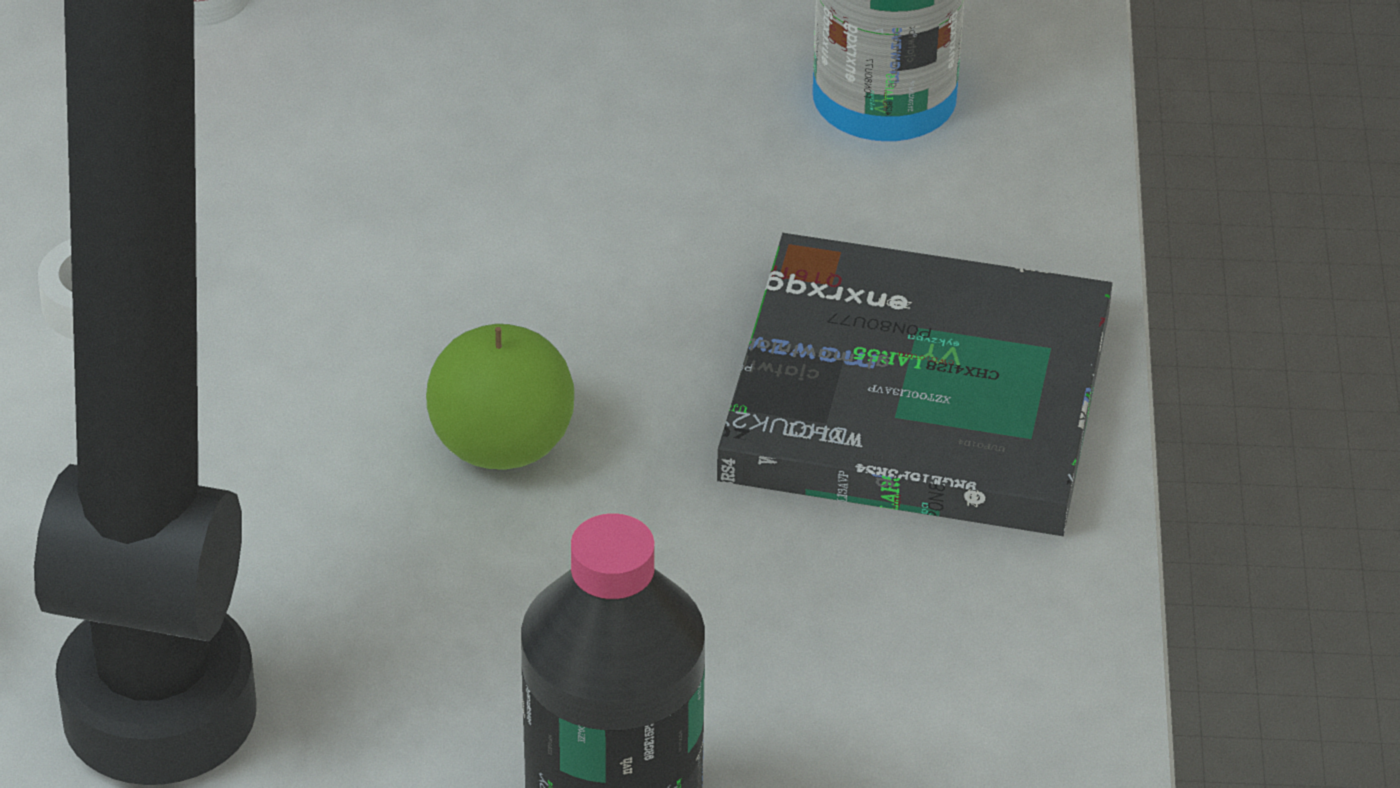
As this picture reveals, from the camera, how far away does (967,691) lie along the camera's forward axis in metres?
1.554

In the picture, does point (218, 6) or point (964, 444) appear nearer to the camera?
point (964, 444)

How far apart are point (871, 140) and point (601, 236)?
14.1cm

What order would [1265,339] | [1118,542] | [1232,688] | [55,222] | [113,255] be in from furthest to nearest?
[1265,339], [1232,688], [55,222], [1118,542], [113,255]

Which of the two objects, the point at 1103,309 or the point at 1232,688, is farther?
the point at 1232,688

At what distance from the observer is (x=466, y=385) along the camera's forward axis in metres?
1.604

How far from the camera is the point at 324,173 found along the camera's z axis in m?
1.777

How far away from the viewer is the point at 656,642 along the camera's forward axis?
55.35 inches

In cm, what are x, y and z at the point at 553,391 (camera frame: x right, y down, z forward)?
(-6.1, -0.1, 161.2)

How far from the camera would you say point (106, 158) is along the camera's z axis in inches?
53.65

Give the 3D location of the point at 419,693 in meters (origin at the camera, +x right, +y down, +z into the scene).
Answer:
(-0.112, 0.119, 1.550)

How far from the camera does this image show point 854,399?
164.5cm

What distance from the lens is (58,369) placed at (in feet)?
5.518

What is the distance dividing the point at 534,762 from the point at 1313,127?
5.478ft

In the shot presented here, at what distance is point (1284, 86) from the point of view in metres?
3.033

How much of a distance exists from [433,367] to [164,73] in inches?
11.88

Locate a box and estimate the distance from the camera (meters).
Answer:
(917,384), 1.652 meters

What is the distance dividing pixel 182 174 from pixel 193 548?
0.491ft
